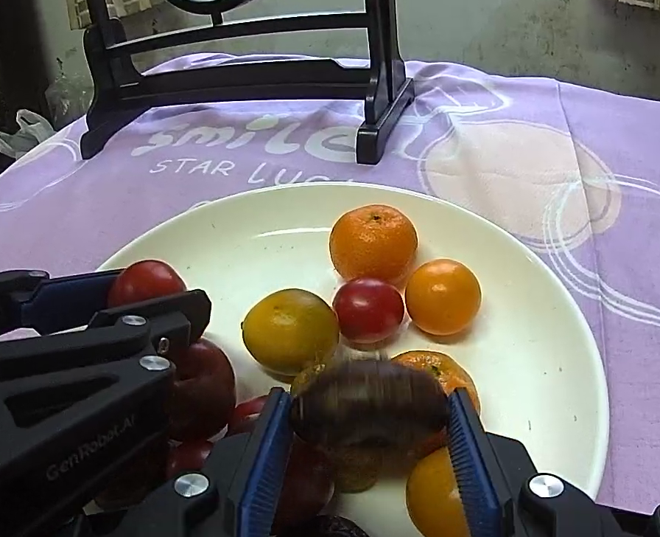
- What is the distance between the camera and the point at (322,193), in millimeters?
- approximately 270 millimeters
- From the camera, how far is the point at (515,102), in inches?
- approximately 15.6 inches
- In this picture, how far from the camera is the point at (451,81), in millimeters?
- approximately 456 millimeters
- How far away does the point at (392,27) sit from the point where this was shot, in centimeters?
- approximately 36.0 centimeters
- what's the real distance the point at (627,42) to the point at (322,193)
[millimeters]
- approximately 895 millimeters
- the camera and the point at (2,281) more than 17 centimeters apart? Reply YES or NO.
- NO
